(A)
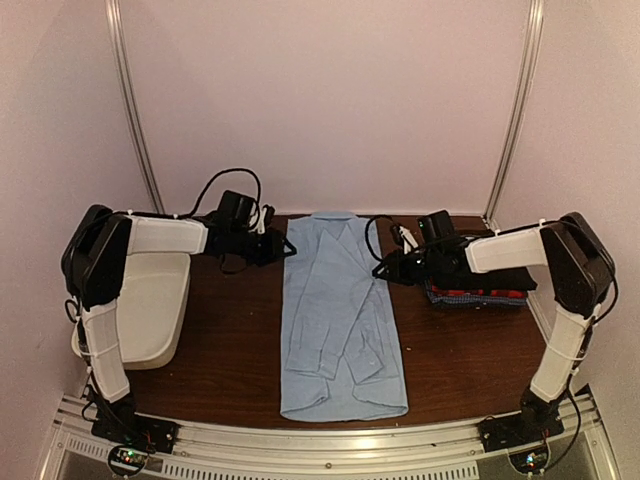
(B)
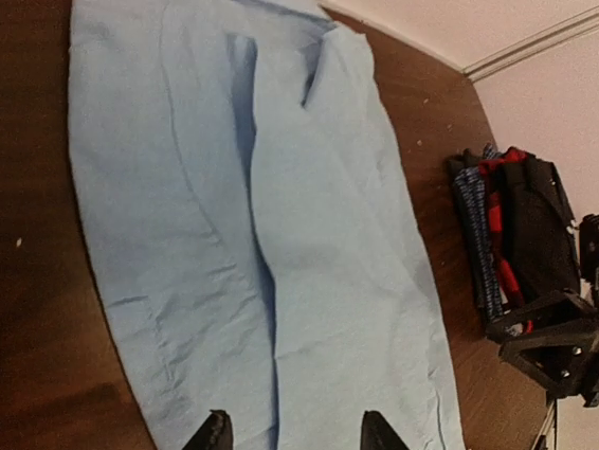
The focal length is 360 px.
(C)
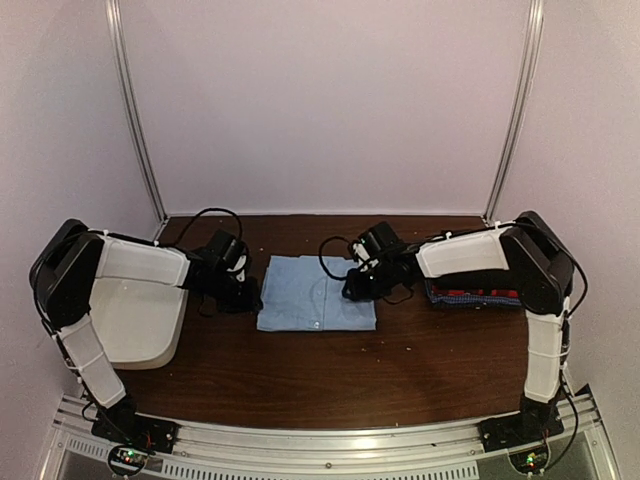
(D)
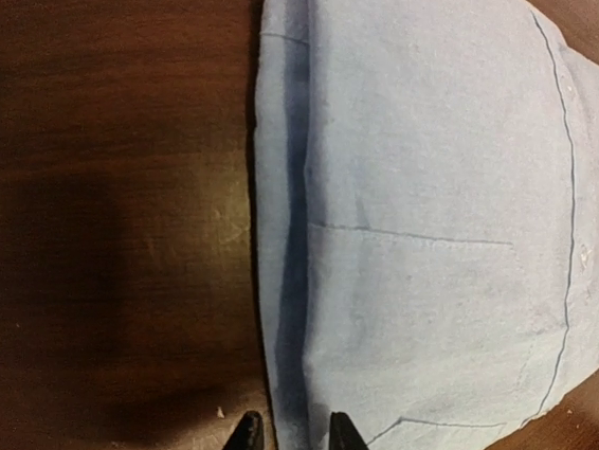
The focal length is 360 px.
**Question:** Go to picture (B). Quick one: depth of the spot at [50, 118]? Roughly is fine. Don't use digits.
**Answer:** fifteen centimetres

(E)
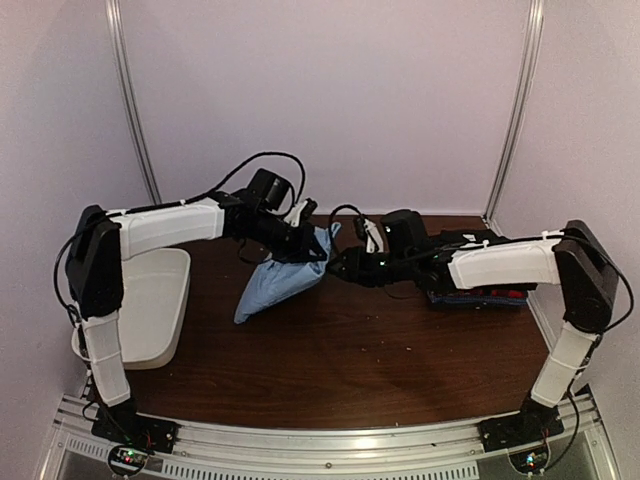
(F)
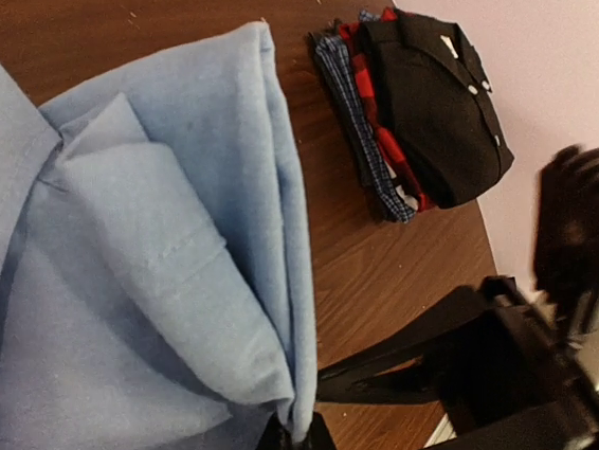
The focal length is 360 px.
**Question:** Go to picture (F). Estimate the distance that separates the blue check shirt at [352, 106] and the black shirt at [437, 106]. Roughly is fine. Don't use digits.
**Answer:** nine centimetres

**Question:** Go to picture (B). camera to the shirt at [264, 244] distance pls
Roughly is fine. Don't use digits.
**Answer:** nineteen centimetres

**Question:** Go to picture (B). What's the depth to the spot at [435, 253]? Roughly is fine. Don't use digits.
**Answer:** thirty-four centimetres

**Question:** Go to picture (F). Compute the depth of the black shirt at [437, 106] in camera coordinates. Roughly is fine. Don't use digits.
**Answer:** thirty-three centimetres

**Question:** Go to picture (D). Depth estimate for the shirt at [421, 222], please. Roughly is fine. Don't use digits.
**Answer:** eleven centimetres

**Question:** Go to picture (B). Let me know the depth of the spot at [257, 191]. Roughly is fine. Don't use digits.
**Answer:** twenty centimetres

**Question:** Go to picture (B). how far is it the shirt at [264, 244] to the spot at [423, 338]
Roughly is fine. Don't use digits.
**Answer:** eighteen centimetres

